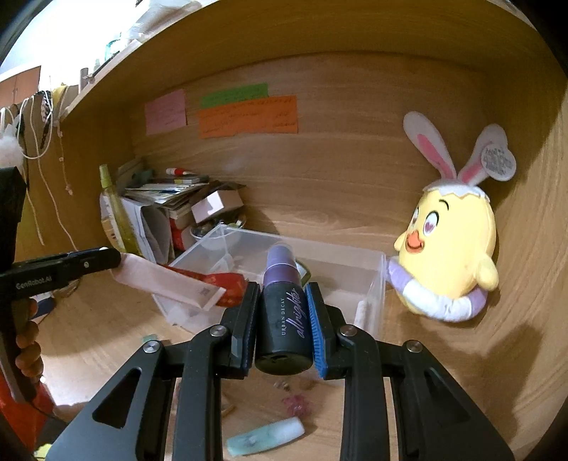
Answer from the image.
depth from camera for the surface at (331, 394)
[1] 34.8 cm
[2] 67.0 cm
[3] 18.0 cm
3
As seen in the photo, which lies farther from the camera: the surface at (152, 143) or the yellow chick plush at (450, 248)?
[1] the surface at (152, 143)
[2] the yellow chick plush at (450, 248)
1
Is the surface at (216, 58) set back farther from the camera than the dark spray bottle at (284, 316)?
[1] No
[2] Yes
2
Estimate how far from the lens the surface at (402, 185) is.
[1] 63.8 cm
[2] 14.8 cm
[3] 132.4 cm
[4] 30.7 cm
4
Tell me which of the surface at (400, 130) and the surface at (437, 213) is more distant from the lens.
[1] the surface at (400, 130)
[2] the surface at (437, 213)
1
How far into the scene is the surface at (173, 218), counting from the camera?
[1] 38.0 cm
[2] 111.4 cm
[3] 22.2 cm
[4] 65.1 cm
1
